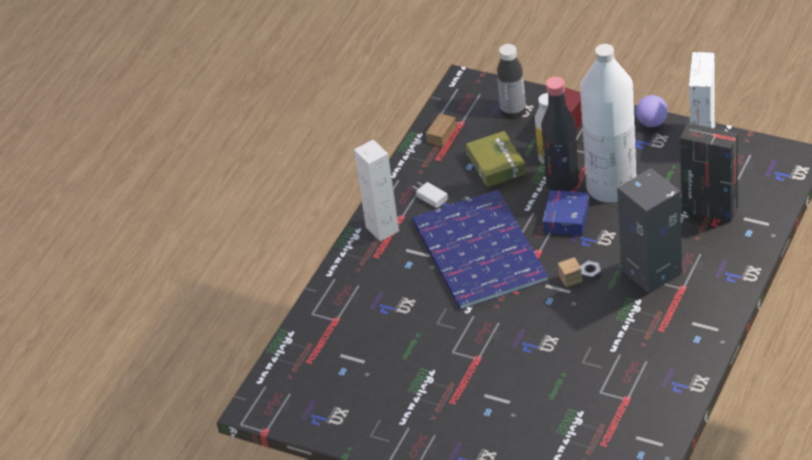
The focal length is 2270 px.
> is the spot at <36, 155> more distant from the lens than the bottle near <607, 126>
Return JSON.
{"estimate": true}
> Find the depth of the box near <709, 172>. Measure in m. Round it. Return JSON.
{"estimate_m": 3.9}
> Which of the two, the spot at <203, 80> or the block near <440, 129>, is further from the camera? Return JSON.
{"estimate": "spot at <203, 80>"}
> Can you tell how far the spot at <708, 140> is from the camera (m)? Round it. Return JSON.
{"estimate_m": 3.8}
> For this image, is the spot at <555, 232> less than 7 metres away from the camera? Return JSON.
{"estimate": true}
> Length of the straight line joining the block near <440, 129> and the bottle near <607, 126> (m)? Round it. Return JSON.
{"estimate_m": 0.4}
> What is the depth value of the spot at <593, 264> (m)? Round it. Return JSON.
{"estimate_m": 3.9}
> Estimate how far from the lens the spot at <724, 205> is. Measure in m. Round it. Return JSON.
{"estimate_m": 3.9}
